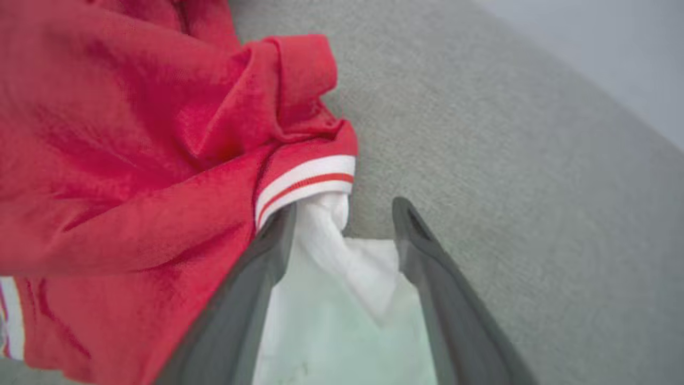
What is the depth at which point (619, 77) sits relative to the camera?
321 millimetres

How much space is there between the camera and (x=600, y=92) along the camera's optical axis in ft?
0.727

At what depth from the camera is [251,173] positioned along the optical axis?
0.357 feet

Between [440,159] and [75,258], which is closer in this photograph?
[75,258]

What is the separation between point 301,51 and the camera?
105 millimetres

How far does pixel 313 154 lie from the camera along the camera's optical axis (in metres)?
0.111

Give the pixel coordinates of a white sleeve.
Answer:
(325, 235)

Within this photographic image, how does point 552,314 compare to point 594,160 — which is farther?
point 594,160

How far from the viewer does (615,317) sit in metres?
0.153

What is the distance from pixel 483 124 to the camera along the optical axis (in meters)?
0.175

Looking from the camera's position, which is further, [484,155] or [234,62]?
[484,155]

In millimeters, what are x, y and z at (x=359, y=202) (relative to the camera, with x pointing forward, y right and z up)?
(143, 10, -7)

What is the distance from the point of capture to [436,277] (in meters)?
0.073

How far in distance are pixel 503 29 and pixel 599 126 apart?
11.4 cm

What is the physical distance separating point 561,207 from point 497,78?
10.3 cm

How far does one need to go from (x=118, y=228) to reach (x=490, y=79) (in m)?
0.236

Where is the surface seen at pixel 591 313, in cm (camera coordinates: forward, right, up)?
(15.1, 15.3, -7.6)
